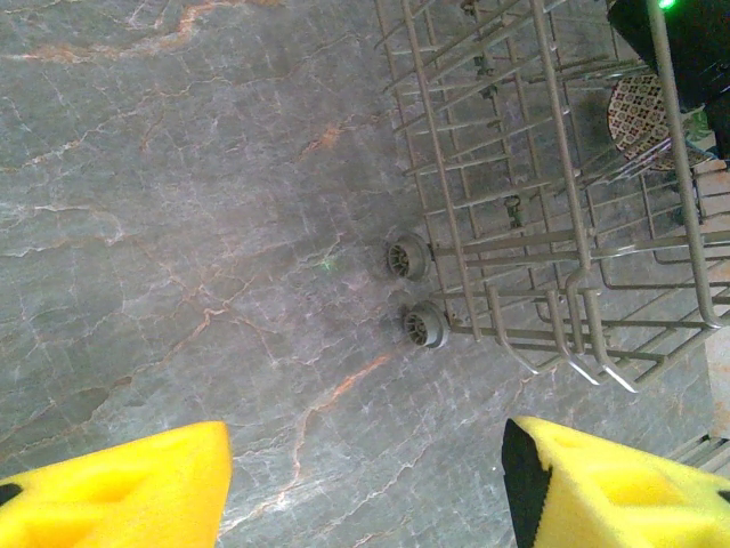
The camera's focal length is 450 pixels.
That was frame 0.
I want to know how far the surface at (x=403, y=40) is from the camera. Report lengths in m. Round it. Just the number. 0.37
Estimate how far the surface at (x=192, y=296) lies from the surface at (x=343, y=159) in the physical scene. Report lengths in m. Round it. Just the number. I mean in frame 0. 0.15
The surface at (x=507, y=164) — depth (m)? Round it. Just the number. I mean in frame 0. 0.42
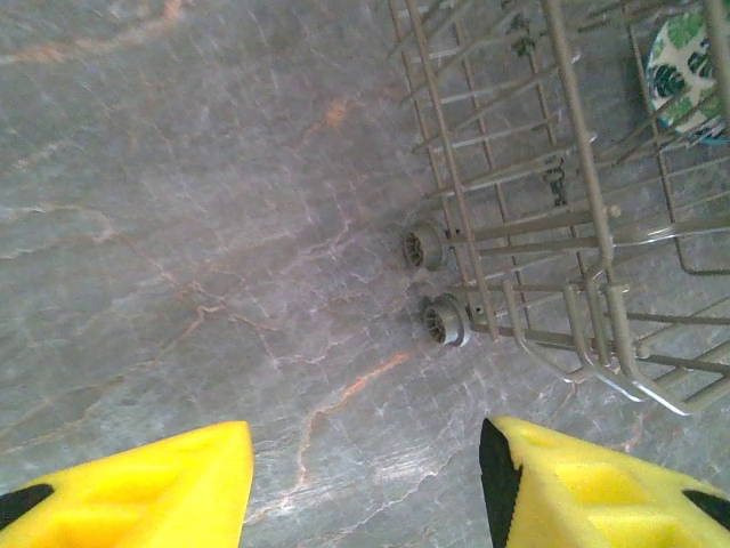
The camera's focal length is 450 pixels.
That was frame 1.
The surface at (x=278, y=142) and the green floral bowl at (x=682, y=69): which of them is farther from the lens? green floral bowl at (x=682, y=69)
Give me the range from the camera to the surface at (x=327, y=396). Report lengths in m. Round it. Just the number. 0.29
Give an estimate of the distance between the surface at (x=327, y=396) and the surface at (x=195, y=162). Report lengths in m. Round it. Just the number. 0.16
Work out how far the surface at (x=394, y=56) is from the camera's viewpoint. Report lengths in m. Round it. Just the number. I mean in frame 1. 0.32
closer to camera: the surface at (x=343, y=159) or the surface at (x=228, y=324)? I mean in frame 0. surface at (x=228, y=324)
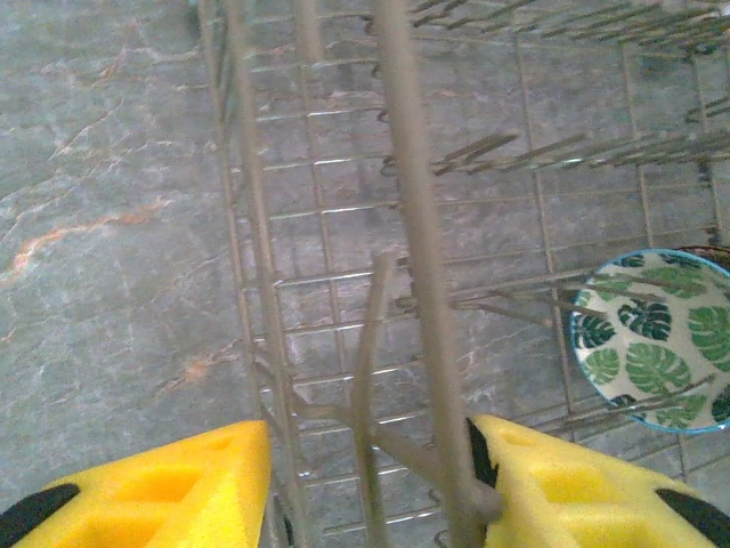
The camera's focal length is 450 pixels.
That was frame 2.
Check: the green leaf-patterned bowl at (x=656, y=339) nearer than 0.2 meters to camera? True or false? false
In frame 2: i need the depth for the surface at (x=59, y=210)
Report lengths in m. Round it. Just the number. 0.25
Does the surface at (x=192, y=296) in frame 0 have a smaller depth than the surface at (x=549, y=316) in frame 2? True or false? true
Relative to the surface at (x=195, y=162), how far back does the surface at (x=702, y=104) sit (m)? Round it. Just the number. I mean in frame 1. 0.10
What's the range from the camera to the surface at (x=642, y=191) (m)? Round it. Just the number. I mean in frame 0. 0.54
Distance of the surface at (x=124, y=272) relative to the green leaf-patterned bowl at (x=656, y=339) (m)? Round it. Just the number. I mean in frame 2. 0.38
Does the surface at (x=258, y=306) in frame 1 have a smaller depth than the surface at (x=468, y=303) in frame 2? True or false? true
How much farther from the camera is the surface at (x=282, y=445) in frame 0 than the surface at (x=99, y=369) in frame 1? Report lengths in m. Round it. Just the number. 0.05
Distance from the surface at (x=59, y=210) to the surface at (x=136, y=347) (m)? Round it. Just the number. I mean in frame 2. 0.09
